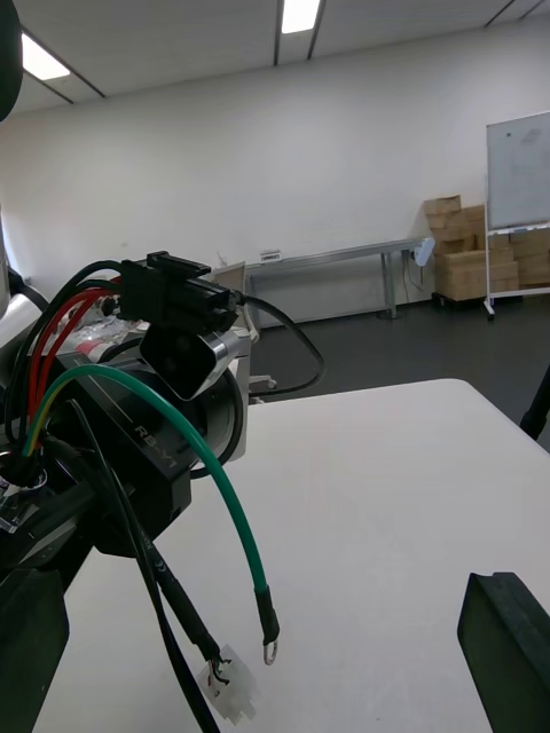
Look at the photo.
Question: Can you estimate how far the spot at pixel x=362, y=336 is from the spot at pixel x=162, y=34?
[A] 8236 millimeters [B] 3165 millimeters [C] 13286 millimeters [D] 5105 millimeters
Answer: [B]

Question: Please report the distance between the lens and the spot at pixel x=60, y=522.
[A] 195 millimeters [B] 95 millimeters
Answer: [A]

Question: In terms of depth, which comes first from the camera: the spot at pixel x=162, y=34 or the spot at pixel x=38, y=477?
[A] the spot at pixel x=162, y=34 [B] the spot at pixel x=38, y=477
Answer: [B]

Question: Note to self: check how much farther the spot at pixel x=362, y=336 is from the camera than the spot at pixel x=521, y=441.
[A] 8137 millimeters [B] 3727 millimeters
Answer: [B]

